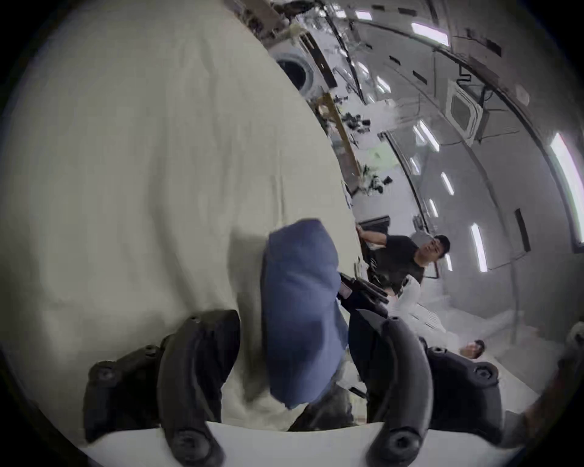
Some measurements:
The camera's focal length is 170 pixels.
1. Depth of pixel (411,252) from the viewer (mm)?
approximately 1231 mm
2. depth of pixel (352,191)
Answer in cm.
approximately 435.1 cm
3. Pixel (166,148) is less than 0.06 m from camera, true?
no
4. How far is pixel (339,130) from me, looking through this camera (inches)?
approximately 63.0 in
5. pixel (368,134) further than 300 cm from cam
yes
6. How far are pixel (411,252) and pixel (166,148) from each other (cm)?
approximately 158.8 cm
